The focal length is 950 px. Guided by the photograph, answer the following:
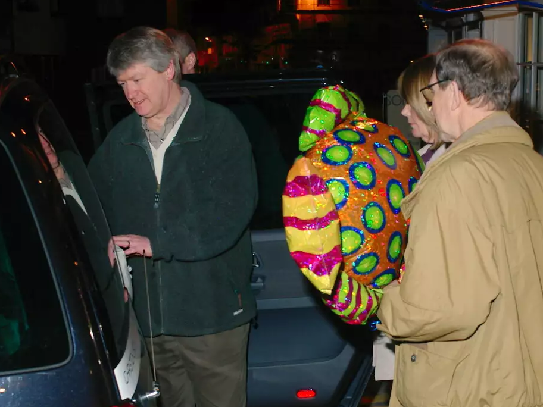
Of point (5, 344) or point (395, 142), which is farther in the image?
point (395, 142)

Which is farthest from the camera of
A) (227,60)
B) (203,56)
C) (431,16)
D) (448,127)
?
(227,60)

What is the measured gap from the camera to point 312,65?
4434 millimetres

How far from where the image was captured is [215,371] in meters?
3.78

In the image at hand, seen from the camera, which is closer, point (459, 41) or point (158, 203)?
point (459, 41)

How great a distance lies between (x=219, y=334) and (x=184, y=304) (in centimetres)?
19

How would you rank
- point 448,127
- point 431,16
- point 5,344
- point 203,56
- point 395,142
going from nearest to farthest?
1. point 5,344
2. point 448,127
3. point 395,142
4. point 431,16
5. point 203,56

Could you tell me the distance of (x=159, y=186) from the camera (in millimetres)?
3630

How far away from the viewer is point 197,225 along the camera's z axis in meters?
3.58

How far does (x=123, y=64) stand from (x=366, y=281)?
1.27 meters

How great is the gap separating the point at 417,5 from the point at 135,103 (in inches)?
282

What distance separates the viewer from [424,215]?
2537 mm

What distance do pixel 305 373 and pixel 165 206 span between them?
3.39 ft

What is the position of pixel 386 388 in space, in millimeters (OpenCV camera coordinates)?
(749, 1211, 6173)

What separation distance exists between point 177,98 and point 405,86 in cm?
88

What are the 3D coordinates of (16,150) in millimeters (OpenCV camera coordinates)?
(-540, -112, 2075)

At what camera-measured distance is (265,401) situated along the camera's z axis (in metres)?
4.13

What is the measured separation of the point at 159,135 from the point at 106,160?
24 cm

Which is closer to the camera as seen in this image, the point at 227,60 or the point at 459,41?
the point at 459,41

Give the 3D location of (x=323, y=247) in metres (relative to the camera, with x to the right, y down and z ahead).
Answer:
(0.16, 0.13, 2.90)

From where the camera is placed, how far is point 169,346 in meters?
3.80

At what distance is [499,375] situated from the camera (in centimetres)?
254

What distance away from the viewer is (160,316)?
3710 mm
